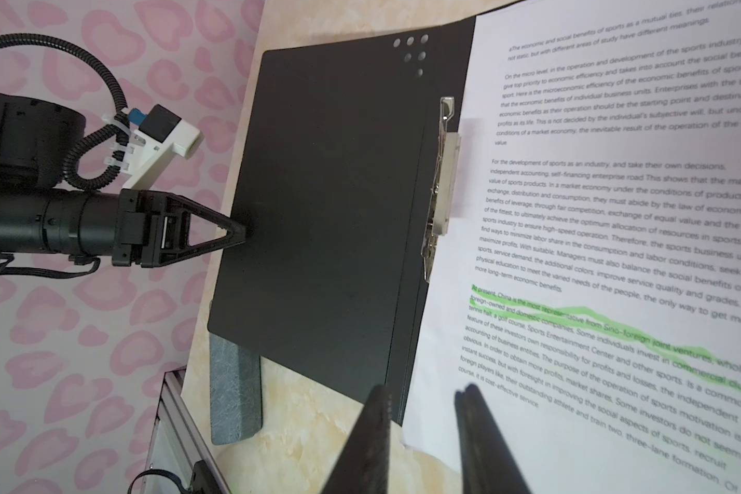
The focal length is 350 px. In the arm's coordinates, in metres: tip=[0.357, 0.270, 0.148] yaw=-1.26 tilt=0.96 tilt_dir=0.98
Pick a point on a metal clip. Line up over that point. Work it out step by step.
Metal clip: at (442, 194)
Where the gripper would land: (579, 346)
Gap right in the image ≈ -0.090 m
Gap up in the image ≈ 0.096 m
Image right, in the arm's axes = (cos(yaw), sin(yaw)) = (cos(-1.26), sin(-1.26)) = (0.306, -0.952)
Image up, in the arm's axes = (-sin(yaw), cos(yaw)) = (0.952, 0.306)
Move = gap right * image right + gap up * image up = -0.090 * (0.306, -0.952) + 0.096 * (0.952, 0.306) = (0.064, 0.115) m
New position = tip + move = (0.357, 0.270) + (0.064, 0.115) = (0.421, 0.385) m
Distance to move = sqrt(0.064^2 + 0.115^2) = 0.132 m
Lined up before the move (within 0.02 m)? 0.132 >= 0.02, so no
